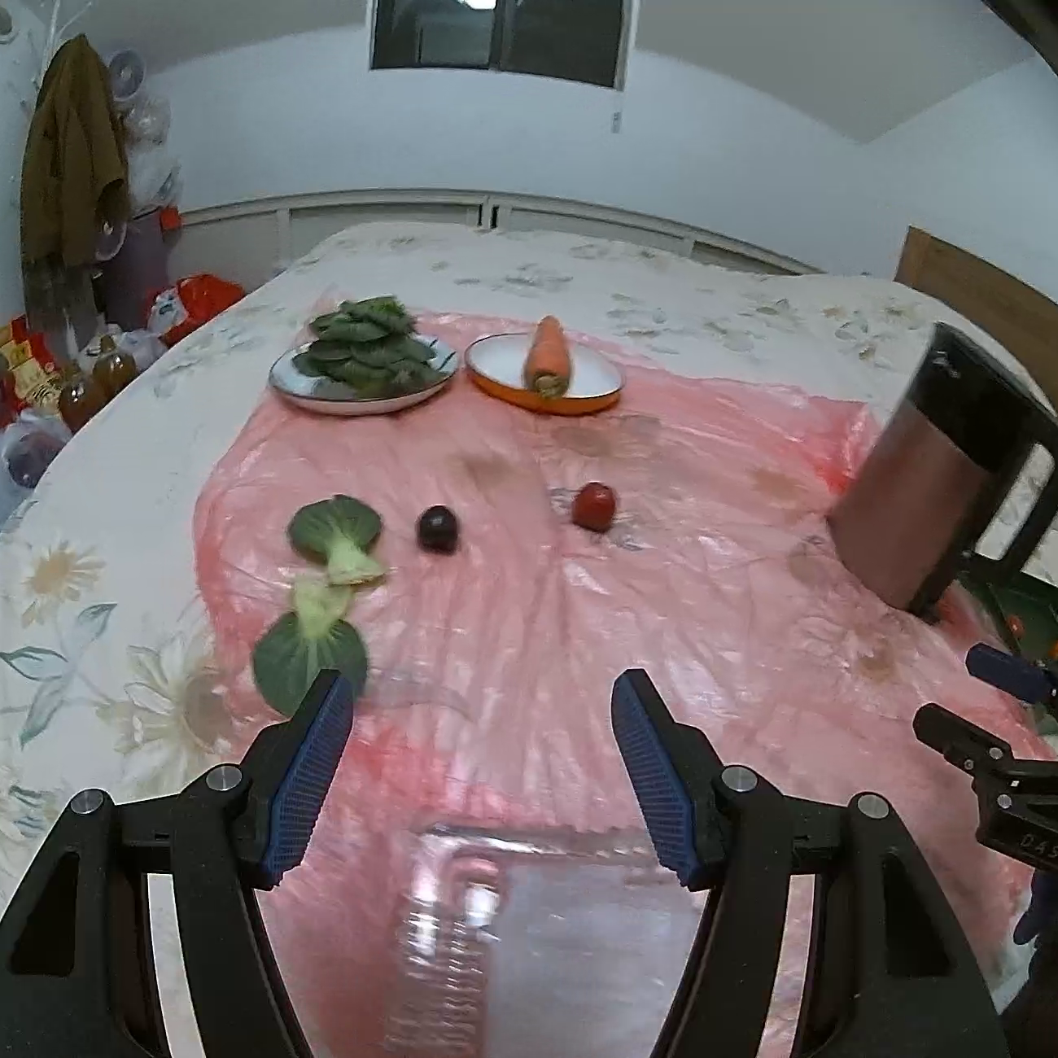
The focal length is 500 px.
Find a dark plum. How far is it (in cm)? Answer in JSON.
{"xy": [437, 529], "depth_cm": 30.6}
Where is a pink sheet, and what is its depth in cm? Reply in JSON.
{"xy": [639, 618], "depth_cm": 29.1}
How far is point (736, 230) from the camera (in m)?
1.541
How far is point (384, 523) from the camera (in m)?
0.321
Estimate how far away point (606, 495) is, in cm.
33.8
